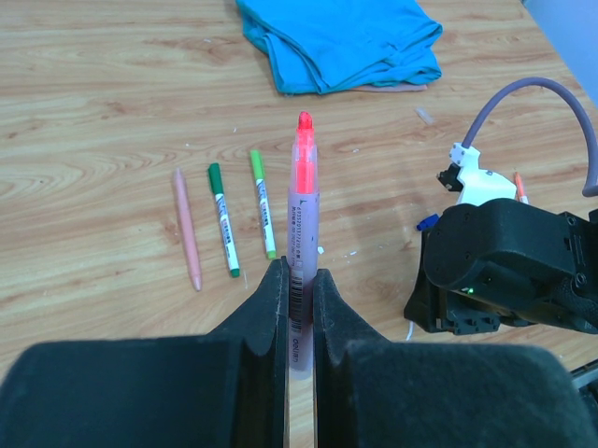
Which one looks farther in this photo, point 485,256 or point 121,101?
point 121,101

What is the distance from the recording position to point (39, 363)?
0.03 meters

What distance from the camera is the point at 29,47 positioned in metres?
0.46

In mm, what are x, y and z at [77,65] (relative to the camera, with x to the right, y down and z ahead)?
(-291, -206, 460)

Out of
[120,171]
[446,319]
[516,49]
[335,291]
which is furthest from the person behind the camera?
[516,49]

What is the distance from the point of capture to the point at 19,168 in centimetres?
39.2

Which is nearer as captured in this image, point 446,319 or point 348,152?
point 446,319

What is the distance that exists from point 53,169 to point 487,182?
45.0 cm

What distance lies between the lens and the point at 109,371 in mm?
33

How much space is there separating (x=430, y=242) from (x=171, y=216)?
285mm

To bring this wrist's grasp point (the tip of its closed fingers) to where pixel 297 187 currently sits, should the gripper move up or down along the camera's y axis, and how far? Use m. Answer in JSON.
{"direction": "up", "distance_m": 0.032}

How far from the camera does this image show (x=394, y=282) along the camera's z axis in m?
0.44

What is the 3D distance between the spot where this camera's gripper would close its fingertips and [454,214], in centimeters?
13.5

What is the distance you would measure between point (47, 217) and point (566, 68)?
903 millimetres

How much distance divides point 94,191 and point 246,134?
0.19 meters

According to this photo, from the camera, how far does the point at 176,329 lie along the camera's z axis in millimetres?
363

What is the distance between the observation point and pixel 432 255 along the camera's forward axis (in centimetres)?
24.6

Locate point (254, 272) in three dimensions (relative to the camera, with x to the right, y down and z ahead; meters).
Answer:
(-0.056, 0.050, 0.404)

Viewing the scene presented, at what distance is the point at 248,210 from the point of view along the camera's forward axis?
1.419ft

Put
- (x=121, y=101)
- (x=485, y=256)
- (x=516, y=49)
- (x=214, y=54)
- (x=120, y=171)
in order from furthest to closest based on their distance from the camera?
(x=516, y=49) → (x=214, y=54) → (x=121, y=101) → (x=120, y=171) → (x=485, y=256)

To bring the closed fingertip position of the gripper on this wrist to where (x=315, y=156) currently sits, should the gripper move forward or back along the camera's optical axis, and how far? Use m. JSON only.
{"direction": "back", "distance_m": 0.030}

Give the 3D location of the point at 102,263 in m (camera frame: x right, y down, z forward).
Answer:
(-0.208, 0.037, 0.372)

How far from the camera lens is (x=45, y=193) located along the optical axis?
0.39m

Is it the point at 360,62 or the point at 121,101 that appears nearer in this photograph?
the point at 121,101

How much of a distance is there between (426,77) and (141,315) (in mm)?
519

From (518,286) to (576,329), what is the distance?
0.06m

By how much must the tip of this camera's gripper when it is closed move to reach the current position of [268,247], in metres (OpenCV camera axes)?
(-0.040, 0.004, 0.260)
